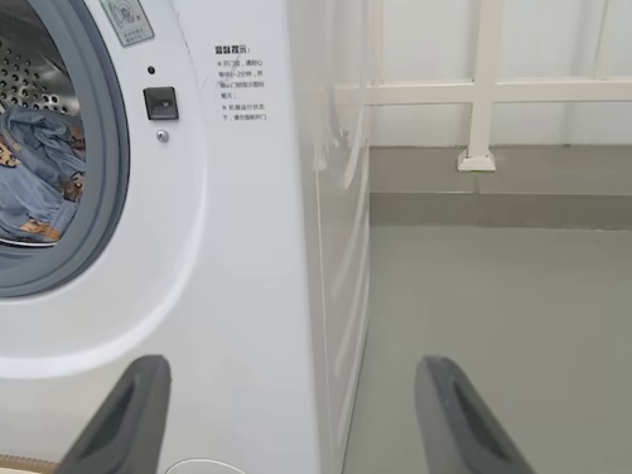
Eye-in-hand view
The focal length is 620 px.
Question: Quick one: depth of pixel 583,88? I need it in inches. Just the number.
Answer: 43.4

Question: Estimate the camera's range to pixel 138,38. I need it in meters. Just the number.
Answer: 0.375

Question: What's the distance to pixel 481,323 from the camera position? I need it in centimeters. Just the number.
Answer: 88.6

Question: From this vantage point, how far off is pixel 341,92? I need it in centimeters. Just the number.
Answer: 51.8

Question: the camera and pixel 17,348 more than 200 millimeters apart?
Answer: yes

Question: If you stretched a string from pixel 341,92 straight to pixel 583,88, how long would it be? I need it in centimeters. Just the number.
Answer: 73.8

